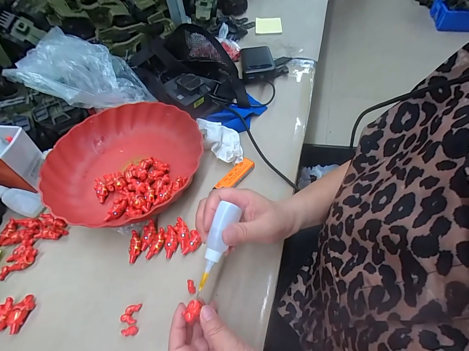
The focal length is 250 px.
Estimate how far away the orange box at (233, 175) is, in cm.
40.4
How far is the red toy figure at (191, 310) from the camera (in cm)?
25.1
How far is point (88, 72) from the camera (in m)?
0.40
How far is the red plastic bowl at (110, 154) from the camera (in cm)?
42.3
